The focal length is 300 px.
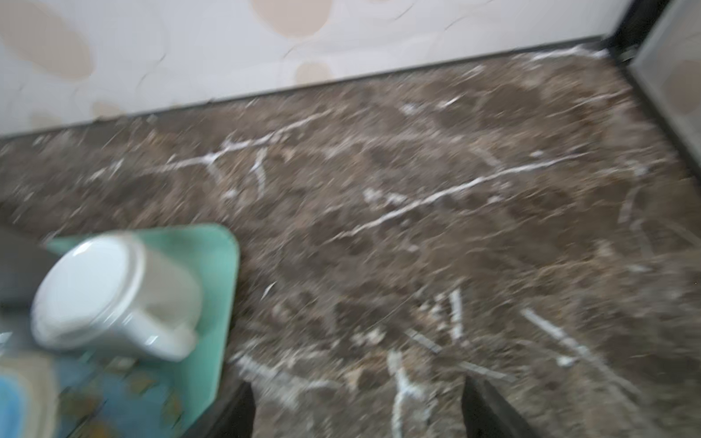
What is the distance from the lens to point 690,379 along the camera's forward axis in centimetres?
20.0

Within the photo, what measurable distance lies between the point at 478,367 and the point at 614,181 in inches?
8.44

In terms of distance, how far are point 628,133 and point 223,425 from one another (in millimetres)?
412

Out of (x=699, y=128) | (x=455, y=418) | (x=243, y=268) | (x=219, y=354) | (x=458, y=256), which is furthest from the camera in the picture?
(x=699, y=128)

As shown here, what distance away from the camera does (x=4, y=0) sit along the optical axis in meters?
0.367

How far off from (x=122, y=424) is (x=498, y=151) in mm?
377

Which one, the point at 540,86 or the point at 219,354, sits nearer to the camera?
the point at 219,354

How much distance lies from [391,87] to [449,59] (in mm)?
109

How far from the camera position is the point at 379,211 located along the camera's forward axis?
307mm

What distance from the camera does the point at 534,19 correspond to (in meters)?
0.388

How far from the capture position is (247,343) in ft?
0.869

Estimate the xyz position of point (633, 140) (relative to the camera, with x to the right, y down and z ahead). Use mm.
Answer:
(287, -74, 295)

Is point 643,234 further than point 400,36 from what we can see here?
No

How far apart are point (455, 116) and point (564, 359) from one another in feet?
0.826

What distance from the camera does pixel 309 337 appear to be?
259 mm

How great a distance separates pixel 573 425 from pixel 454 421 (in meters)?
0.080

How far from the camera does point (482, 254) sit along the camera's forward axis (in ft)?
0.876

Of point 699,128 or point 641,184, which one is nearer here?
point 641,184

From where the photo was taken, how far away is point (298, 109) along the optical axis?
0.401m

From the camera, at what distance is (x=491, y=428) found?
75 mm

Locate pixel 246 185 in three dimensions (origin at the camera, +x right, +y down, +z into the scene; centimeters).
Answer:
(-12.1, -3.6, 35.3)

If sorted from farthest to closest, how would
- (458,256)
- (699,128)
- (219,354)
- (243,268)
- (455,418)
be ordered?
(699,128), (243,268), (458,256), (219,354), (455,418)

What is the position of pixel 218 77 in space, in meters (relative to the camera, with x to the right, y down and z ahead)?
(-0.195, -0.196, 0.450)
